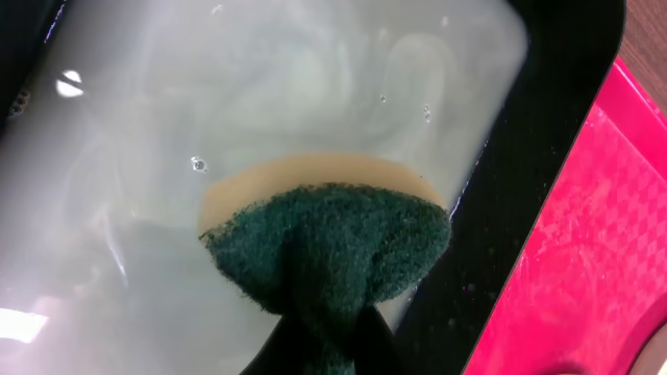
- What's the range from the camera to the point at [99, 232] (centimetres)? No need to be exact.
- ~11 centimetres.
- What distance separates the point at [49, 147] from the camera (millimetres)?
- ~105 millimetres.
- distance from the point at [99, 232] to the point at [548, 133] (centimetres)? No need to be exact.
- ~18 centimetres.
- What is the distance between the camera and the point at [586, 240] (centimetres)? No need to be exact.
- ~23 centimetres.
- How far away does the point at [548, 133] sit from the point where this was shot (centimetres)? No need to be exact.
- ~15 centimetres.
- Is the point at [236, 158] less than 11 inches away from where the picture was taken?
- Yep.
